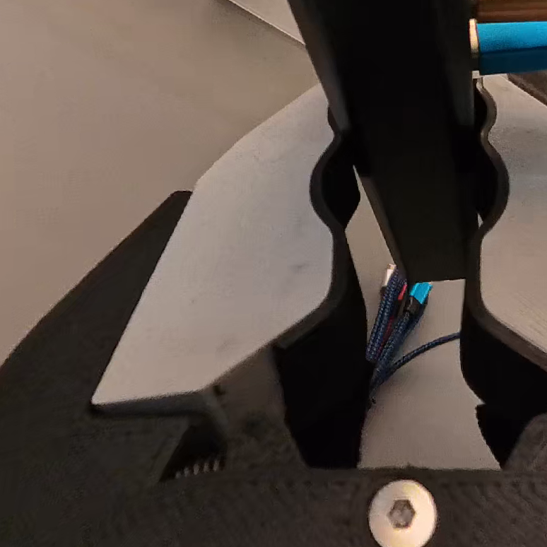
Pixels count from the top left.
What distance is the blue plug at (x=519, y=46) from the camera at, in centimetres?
Roughly 8.3 cm.
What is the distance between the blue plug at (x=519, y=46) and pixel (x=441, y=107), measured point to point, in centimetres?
~1.8 cm
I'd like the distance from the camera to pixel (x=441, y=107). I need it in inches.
Pixel (x=441, y=107) sits about 3.3 in away.
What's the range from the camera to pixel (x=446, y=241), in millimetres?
Close to 124 mm.
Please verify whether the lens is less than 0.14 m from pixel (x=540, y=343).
Yes.
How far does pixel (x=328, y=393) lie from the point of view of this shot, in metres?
Roughly 0.084 m from the viewpoint.
